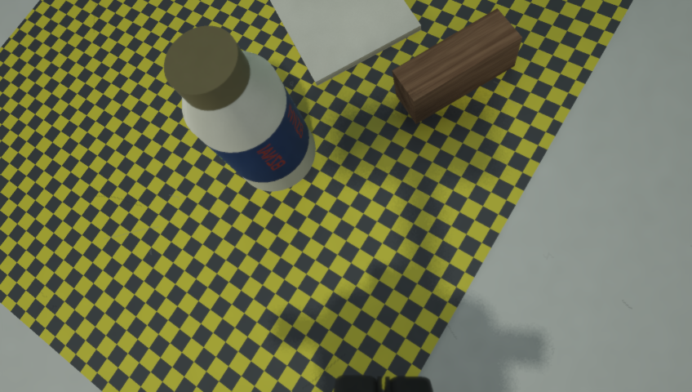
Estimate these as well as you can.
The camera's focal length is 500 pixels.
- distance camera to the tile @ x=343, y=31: 0.288 m
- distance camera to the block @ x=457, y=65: 0.244 m
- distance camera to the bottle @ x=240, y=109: 0.199 m
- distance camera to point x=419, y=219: 0.251 m
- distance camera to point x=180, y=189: 0.280 m
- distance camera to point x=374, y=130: 0.270 m
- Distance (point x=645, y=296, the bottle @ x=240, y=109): 0.196 m
